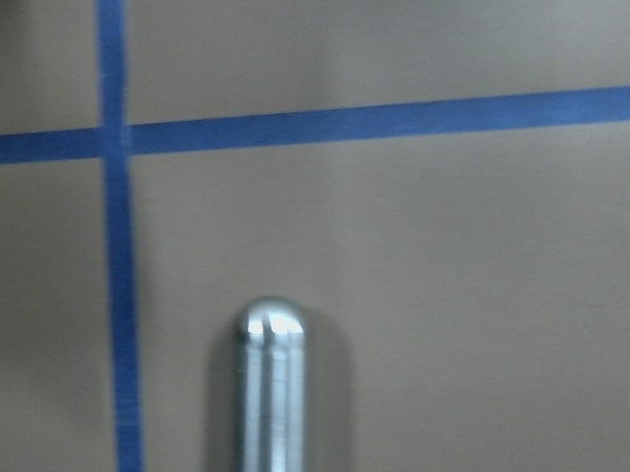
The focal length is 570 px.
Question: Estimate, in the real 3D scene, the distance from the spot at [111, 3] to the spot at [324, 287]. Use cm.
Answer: Straight line: 11.4 cm.

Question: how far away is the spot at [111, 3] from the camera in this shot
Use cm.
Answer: Maybe 18.2 cm.

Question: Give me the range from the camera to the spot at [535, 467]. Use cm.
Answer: Approximately 17.6 cm.

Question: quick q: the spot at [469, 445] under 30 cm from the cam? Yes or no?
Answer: yes

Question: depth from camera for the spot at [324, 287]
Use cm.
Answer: Around 17.9 cm.

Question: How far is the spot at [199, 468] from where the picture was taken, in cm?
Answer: 18.7 cm from the camera.

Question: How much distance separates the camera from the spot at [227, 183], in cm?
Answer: 18.1 cm, roughly.

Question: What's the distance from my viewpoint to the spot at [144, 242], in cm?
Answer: About 18.5 cm from the camera.

